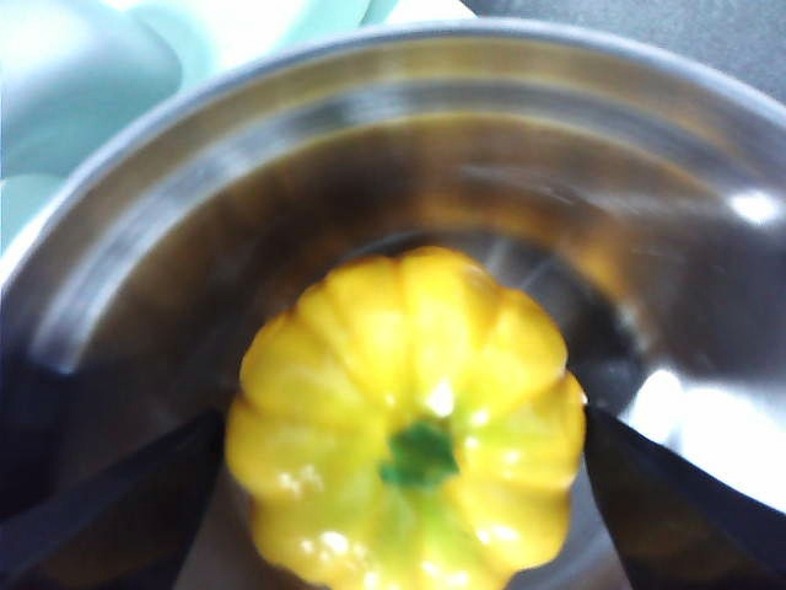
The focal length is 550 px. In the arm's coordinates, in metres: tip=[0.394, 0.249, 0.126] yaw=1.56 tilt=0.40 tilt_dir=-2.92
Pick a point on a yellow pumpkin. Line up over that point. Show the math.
Yellow pumpkin: at (405, 369)
Spot straight below the gripper: (407, 426)
Offset right in the picture ≈ 0.001 m
Offset up in the picture ≈ 0.015 m
Picture right, in the arm's axes = (cos(yaw), sin(yaw)) = (cos(1.56), sin(1.56)) = (0.011, 1.000)
Picture up, in the arm's axes = (-sin(yaw), cos(yaw)) = (-1.000, 0.011)
Move = offset right * picture right + offset up * picture up = 0.001 * (0.011, 1.000) + 0.015 * (-1.000, 0.011) = (-0.015, 0.001) m
New position = tip + move = (0.394, 0.249) + (-0.015, 0.001) = (0.379, 0.250) m
Distance to move = sqrt((-0.015)^2 + 0.001^2) = 0.015 m
Lined up before the move (within 0.02 m)? 0.015 < 0.02, so yes
